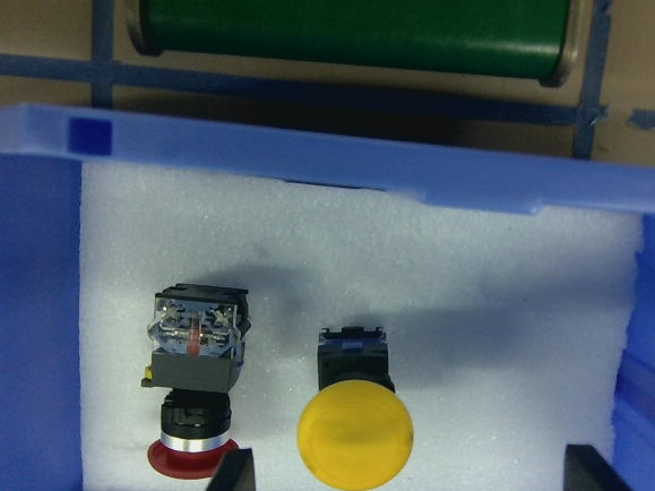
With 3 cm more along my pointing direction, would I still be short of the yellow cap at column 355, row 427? No.
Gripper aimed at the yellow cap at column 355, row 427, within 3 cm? Yes.
